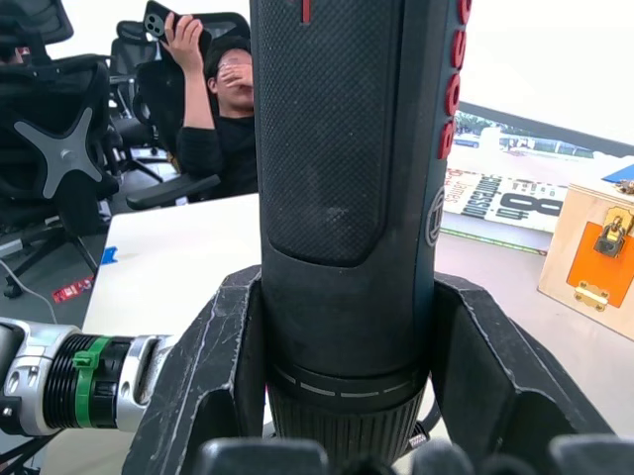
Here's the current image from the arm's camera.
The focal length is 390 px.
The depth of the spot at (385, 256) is 66 mm.
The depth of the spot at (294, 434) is 88 mm.
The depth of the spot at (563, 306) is 407 mm.
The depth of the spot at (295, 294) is 72 mm.
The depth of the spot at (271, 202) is 70 mm.
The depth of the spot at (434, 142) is 64 mm.
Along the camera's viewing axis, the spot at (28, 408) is 210 mm out.
